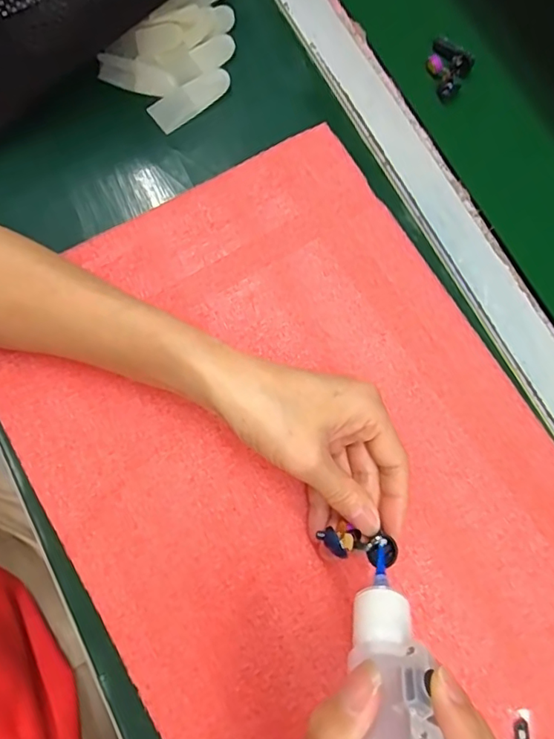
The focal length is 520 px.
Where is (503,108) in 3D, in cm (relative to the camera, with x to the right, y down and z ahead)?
(34.3, -39.4, 79.6)

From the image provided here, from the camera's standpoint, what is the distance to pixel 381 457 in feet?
0.863

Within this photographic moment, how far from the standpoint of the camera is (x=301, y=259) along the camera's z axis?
0.329m

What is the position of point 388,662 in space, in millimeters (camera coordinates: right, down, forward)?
(42, 110, 198)

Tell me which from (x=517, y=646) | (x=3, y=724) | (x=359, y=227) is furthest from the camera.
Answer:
(x=359, y=227)

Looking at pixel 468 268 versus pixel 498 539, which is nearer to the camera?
pixel 498 539

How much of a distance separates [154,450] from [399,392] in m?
0.147

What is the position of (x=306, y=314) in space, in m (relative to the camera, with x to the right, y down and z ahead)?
(0.018, -0.034, 0.321)

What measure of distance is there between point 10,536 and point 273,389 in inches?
10.91

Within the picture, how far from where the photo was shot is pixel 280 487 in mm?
298

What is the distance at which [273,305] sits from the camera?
12.65 inches

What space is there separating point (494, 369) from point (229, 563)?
0.629 ft

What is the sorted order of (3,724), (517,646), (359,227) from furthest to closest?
(359,227) > (517,646) > (3,724)

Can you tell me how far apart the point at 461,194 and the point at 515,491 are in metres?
0.195

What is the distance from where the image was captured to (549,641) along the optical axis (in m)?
0.283

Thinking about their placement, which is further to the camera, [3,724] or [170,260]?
[170,260]

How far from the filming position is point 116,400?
1.003 feet

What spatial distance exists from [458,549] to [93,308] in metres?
0.234

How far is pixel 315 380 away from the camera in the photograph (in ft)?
0.837

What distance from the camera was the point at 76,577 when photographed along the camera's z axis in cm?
28.6

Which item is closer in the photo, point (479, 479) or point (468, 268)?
point (479, 479)

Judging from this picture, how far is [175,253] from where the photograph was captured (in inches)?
12.90

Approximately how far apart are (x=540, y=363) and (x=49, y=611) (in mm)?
361
